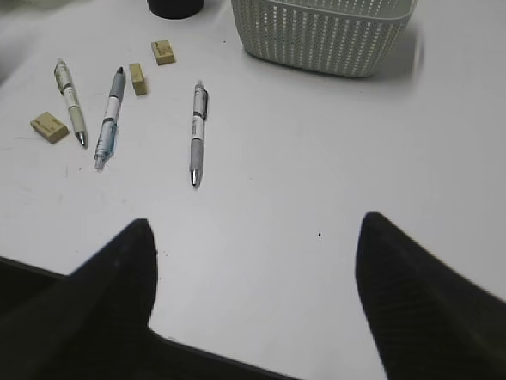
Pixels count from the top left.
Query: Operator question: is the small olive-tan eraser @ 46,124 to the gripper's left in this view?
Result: Yes
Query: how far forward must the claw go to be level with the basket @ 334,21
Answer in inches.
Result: That'd be 13.8 in.
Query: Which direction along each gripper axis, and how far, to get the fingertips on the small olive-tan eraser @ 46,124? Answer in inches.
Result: It's 8.3 in left, 3.0 in down and 12.4 in forward in the gripper's frame.
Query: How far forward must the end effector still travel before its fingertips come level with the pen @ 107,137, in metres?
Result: The pen @ 107,137 is 0.308 m ahead.
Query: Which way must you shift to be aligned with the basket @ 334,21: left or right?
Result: Right, no doubt.
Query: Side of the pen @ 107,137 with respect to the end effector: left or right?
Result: Left for the pen @ 107,137.
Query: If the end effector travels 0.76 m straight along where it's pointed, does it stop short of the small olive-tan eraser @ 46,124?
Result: No
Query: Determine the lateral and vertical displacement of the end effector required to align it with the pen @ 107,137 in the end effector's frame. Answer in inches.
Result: The alignment correction needed for the pen @ 107,137 in gripper coordinates is 5.9 in left and 3.4 in down.
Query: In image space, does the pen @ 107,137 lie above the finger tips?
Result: Yes.
